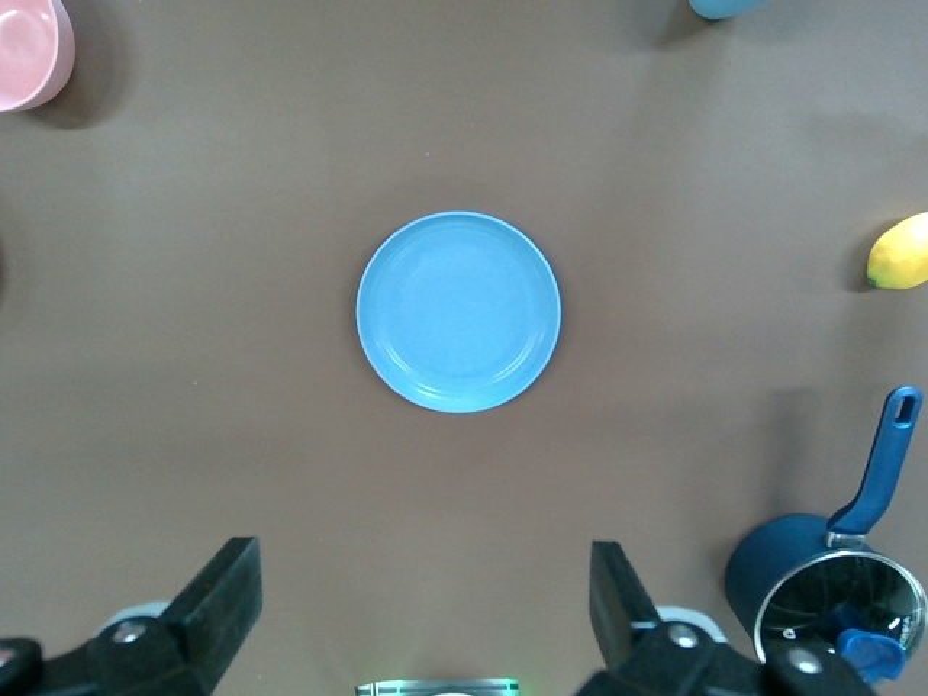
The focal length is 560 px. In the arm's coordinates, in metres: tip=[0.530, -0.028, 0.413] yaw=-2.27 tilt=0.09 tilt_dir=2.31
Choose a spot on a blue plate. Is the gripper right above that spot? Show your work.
Blue plate: pixel (458, 300)
Going straight down, the gripper lands at: (457, 324)
Error right in the picture ≈ 0.002 m
Error up in the picture ≈ 0.024 m
Picture right, in the arm's axes = (cos(yaw), sin(yaw)) = (cos(-2.27), sin(-2.27)) = (-0.644, -0.765)
Picture up, in the arm's axes = (-sin(yaw), cos(yaw)) = (0.765, -0.644)
Move = error right × picture right + error up × picture up = 0.002 × (-0.644, -0.765) + 0.024 × (0.765, -0.644) = (0.017, -0.017) m
Target = tip + move = (0.530, -0.028) + (0.017, -0.017) = (0.547, -0.045) m
Distance to move = √(0.017² + (-0.017)²) = 0.024 m
Lined up (within 0.02 m)? 0.024 ≥ 0.02, so no
